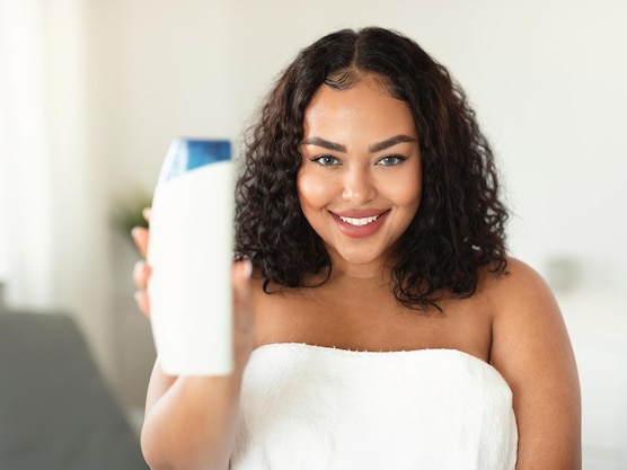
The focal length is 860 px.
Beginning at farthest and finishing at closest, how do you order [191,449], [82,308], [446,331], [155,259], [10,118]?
[82,308]
[10,118]
[446,331]
[191,449]
[155,259]

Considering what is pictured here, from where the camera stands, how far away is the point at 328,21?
2087 millimetres

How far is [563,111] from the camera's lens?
73.9 inches

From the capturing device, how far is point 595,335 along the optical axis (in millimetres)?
1899

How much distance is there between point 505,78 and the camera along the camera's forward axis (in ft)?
6.26

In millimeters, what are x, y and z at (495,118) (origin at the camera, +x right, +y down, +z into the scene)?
(401, -256, 1908)

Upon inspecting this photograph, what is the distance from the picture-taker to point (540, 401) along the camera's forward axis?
85cm

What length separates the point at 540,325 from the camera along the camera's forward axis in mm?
879

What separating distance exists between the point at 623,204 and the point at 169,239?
1476mm

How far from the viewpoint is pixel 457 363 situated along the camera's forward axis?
0.85 meters

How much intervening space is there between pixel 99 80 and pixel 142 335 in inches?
27.8

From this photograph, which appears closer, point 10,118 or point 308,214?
point 308,214

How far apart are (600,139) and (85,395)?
130 cm

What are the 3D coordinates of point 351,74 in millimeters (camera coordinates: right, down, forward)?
(37, -159, 857)

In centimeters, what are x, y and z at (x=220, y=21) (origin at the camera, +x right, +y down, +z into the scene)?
(-24, -55, 224)

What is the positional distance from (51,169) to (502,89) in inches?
41.0

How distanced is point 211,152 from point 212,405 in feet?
0.75

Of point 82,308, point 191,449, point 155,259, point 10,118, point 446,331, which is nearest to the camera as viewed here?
point 155,259

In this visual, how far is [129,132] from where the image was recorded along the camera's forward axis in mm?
2260

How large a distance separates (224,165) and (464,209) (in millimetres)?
423

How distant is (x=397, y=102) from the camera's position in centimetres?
85

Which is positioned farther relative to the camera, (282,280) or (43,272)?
(43,272)

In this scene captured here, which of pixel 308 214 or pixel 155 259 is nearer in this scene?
pixel 155 259
